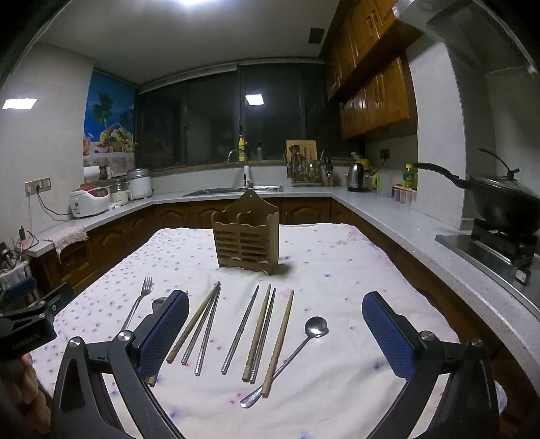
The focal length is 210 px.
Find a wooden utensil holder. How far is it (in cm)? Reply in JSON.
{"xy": [246, 229], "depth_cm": 46.2}
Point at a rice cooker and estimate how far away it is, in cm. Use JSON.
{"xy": [139, 185], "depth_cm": 163.3}
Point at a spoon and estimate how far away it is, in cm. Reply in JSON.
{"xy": [316, 328], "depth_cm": 28.6}
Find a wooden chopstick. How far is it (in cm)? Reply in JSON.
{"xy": [267, 384], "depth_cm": 20.2}
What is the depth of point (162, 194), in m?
1.897
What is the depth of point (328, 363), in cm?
22.9
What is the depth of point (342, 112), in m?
1.755
